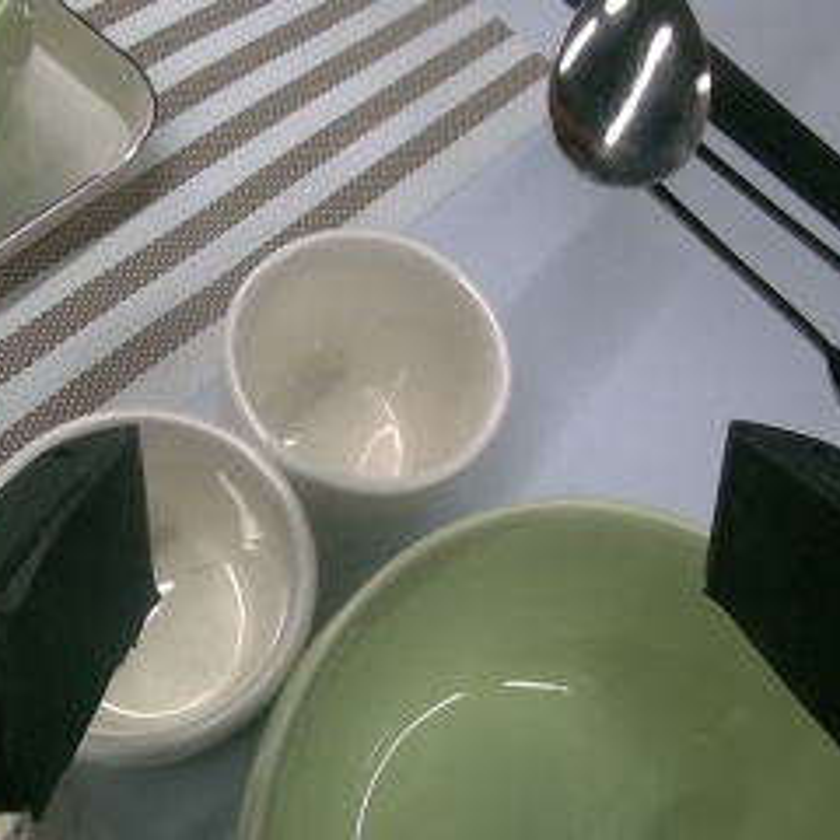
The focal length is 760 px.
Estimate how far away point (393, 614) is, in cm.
13.9
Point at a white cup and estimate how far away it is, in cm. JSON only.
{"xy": [365, 341], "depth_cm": 20.7}
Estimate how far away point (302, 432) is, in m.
0.218
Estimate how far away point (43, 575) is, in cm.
7.0
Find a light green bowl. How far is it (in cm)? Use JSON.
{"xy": [530, 694], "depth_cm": 17.6}
